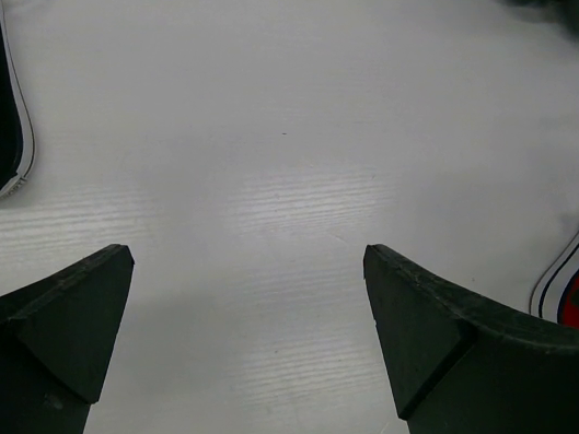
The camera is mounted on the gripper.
<question>Turning the camera which way, right or left, would succeed in moving the red sneaker at column 570, row 295 toward the centre of the frame?</question>
<answer>Right</answer>
<question>If this photo were rotated 180 degrees, which side would the red sneaker at column 570, row 295 be on, right or left?</question>
<answer>Left</answer>
